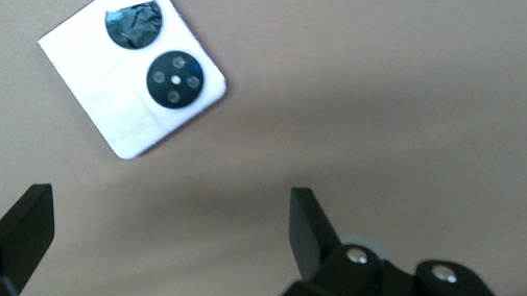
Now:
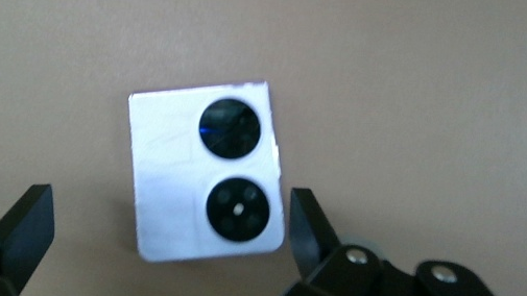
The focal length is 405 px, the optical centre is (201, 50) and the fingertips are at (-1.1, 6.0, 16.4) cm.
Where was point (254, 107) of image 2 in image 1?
out of view
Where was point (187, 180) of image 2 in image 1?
[123, 81]
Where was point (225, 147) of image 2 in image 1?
[138, 38]
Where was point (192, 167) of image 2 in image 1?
[121, 68]
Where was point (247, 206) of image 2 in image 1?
[182, 73]
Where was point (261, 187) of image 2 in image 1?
[185, 51]
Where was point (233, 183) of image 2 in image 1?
[160, 63]
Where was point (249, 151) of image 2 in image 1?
[159, 29]
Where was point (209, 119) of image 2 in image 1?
[113, 23]
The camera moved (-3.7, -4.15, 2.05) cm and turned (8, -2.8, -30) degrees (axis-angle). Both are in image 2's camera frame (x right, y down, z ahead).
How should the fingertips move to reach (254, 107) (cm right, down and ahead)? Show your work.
Same point in image 1: out of view, so can't triangulate
Estimated depth ≈ 21.0 cm
Right of the camera = (x − centre x) × depth / focal length = (254 − 201) × 21.0 / 405 = 2.7 cm
Down from the camera = (y − centre y) × depth / focal length = (107 − 50) × 21.0 / 405 = 3.0 cm
Offset = (right, down, depth) − fingertips = (2.7, 3.0, 21.0) − (-1.1, 6.0, 16.4) = (3.8, -3.0, 4.6) cm
If I closed now, would that point be between the fingertips? no
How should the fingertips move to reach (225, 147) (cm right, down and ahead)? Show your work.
Same point in image 1: (138, 38)
Lens distortion: small
Corrected for the turn = (138, 38) rotated by (-8, 2.8, 30) degrees = (157, 67)
Disparity in y = 67 − 147 = -80 px
Pixels from centre = 67 − 50 = 17 px
Depth = (focal length × move down − pixels from centre × move ahead) / disparity = (405 × (-4.15) − 17 × 2.05) / (-80) = (-1680.75 − 34.85) / (-80) = -1715.6 / (-80) = 21.4 cm
Right of the camera = (x − centre x) × depth / focal length = (225 − 201) × 21.4 / 405 = 1.3 cm
Down from the camera = (y − centre y) × depth / focal length = (147 − 50) × 21.4 / 405 = 5.1 cm
Offset = (right, down, depth) − fingertips = (1.3, 5.1, 21.4) − (-1.1, 6.0, 16.4) = (2.4, -0.9, 5.0) cm
If I closed now, would that point be between the fingertips? no
